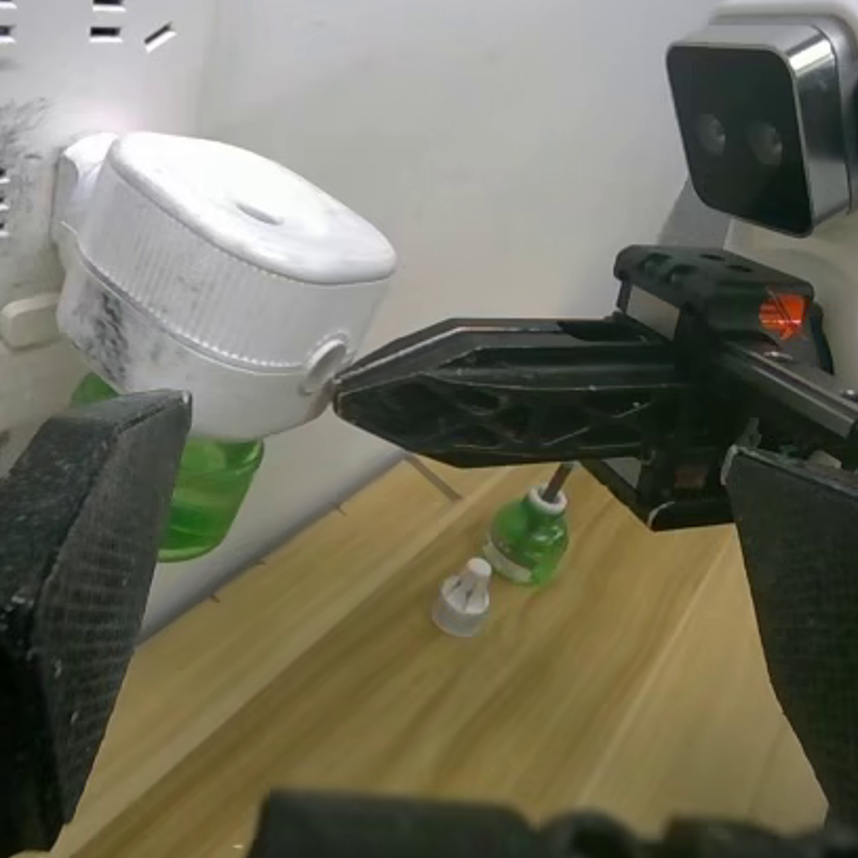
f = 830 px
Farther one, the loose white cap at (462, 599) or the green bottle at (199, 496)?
The farther one is the loose white cap.

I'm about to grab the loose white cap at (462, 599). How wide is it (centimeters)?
The loose white cap at (462, 599): about 2.5 centimeters.

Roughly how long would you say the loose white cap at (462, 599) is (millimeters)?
41 millimeters end to end.

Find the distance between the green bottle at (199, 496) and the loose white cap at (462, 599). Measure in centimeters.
Best guess: 26.2 centimeters.

